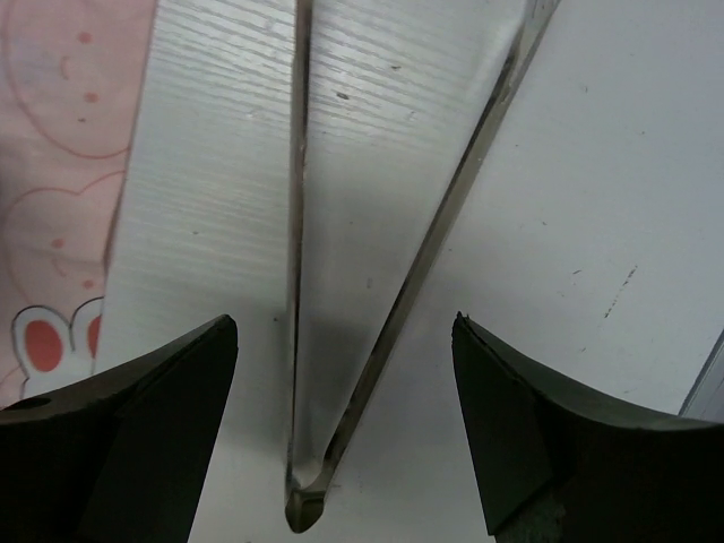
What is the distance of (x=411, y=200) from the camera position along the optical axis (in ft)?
0.579

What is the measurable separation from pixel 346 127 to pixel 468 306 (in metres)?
0.089

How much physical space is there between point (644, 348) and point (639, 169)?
8.1 centimetres

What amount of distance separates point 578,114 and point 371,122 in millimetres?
81

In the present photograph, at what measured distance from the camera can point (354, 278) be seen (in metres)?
0.184

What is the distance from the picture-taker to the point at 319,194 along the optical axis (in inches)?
6.85

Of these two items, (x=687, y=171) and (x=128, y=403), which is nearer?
(x=128, y=403)

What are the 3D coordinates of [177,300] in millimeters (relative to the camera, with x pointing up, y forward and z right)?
(-9, 182, -77)

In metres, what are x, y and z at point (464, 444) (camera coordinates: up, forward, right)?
(-0.078, 0.209, 0.048)

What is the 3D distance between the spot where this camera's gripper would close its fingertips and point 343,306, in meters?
0.038

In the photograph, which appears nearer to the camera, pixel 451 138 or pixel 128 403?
pixel 128 403

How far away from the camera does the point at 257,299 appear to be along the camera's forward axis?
18.4 cm

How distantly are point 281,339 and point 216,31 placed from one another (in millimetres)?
121

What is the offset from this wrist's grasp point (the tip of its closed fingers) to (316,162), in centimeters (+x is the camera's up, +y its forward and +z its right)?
(6.1, 2.1, -1.1)

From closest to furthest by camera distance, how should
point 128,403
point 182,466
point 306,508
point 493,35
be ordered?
1. point 128,403
2. point 182,466
3. point 493,35
4. point 306,508

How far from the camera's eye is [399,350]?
0.635 feet

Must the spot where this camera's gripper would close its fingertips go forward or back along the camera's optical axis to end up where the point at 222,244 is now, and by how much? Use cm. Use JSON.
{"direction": "forward", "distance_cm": 2.8}

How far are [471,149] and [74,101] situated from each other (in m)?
0.148

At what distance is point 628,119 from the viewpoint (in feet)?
0.564

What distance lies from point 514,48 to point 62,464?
18.0 centimetres

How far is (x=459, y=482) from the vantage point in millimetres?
215

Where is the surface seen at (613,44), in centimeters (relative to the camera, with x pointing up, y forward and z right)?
(8.8, 16.4, 9.4)

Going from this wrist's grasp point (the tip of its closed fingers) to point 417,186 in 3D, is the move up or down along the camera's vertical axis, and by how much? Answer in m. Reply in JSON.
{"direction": "up", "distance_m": 0.053}

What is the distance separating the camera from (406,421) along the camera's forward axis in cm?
20.4

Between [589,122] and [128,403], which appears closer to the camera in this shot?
[128,403]

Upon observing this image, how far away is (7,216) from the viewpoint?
169 mm

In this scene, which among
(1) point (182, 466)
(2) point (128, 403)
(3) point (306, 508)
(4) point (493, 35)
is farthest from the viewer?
(3) point (306, 508)
